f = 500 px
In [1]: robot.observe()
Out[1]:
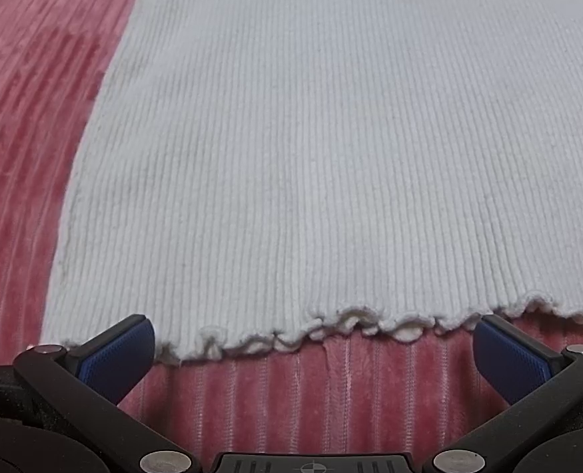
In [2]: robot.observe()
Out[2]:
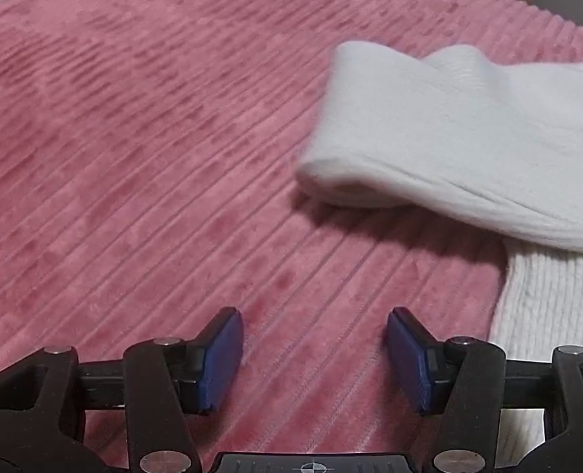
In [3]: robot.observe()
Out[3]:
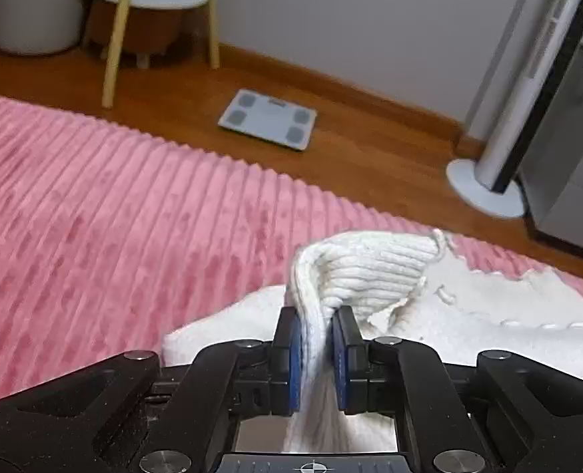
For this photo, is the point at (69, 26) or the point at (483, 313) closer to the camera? The point at (483, 313).
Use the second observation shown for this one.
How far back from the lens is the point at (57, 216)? 20.3 cm.
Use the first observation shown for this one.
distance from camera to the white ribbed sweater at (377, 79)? 19.9 cm.
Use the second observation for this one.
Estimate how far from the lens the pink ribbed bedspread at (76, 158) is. 22.9 cm.
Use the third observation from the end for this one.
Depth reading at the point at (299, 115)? 19.3 cm.
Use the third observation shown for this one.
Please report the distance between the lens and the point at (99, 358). 23.7 cm.
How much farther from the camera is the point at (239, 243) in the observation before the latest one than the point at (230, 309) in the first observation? 3.7 cm.
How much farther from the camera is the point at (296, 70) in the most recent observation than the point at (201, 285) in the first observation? 149.2 cm.
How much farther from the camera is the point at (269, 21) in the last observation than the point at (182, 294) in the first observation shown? 141.7 cm.
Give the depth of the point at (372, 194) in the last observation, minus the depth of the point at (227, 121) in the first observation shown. 113.4 cm.
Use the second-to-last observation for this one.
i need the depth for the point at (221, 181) 21.8 cm.
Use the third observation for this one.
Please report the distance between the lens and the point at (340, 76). 165.7 cm.
